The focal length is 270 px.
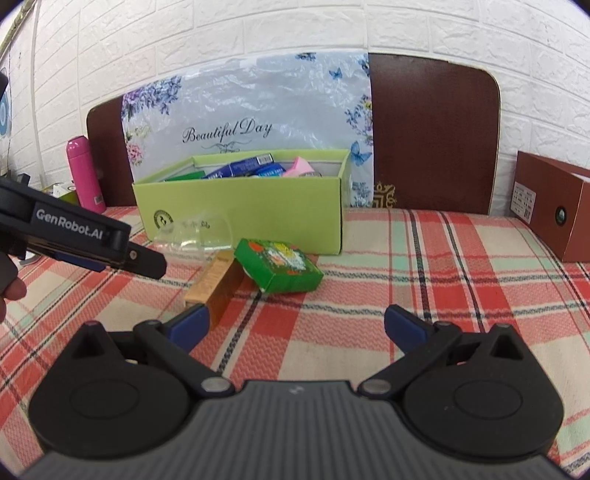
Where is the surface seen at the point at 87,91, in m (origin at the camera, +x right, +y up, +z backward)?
(-0.524, 0.371, -0.463)

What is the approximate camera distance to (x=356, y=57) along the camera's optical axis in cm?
33.2

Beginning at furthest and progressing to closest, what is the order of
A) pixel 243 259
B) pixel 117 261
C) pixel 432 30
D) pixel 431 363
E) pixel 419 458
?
pixel 432 30 > pixel 243 259 > pixel 117 261 > pixel 431 363 > pixel 419 458

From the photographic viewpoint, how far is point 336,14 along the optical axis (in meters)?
0.32

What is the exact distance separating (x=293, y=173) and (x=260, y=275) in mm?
188

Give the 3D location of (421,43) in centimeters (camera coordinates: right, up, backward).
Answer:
(19.4, 30.1, -31.1)

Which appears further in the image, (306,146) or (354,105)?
(306,146)

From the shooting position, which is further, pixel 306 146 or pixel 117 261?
pixel 306 146

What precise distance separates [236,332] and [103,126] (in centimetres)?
58.5

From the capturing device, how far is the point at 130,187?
1.729 feet

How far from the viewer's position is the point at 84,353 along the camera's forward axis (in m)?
0.06

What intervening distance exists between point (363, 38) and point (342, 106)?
0.409 ft

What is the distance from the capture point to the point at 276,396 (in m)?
0.05

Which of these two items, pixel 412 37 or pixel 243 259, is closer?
pixel 243 259

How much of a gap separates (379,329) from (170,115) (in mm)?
478

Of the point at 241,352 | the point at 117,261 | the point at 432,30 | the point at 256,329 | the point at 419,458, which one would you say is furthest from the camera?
the point at 432,30

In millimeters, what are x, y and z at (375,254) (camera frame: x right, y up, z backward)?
(88, -18, -296)

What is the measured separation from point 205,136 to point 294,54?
205mm

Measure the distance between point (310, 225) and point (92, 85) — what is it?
652 millimetres

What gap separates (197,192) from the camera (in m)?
0.30

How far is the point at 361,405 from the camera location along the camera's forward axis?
0.05 m

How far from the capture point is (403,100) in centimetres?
34.4

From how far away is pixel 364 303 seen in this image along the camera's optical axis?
0.23 meters
